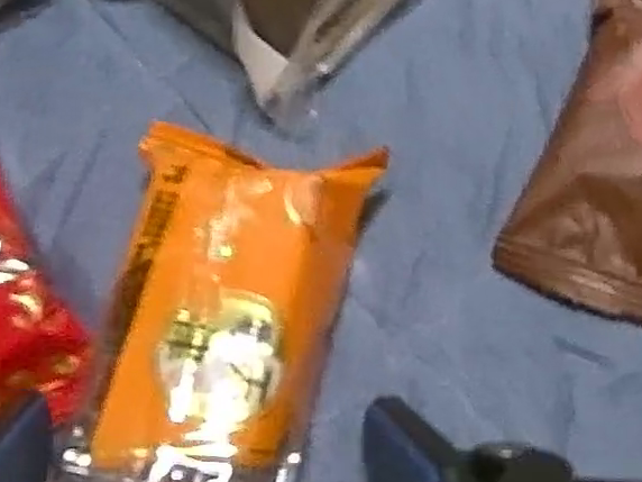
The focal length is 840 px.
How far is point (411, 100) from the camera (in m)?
0.197
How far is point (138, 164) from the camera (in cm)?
21.4
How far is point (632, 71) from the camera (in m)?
0.171
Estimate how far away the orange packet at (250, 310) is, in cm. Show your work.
True size ~ 4.3 cm
Edges: (117, 286), (332, 326)
Size in pixels = sqrt((332 - 117)**2 + (326 - 286)**2) = 219 px
Depth = focal length * true size / size in pixels = 840 * 4.3 / 219 = 16.5 cm
